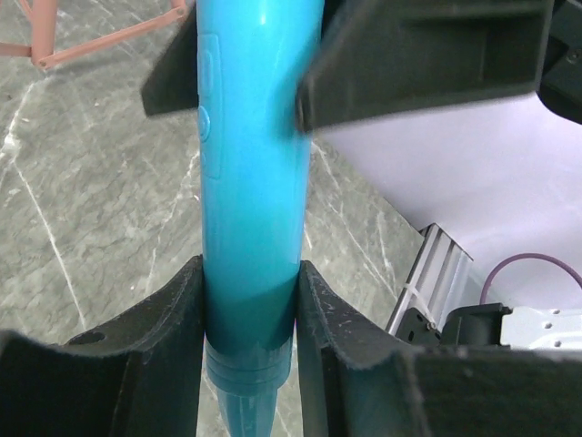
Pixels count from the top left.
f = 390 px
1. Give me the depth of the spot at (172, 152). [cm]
about 45.4 cm
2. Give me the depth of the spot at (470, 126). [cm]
about 55.7 cm
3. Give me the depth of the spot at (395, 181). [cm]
about 65.9 cm
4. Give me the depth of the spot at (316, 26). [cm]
about 10.0 cm
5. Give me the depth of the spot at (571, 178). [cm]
about 53.6 cm
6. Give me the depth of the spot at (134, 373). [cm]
about 6.1 cm
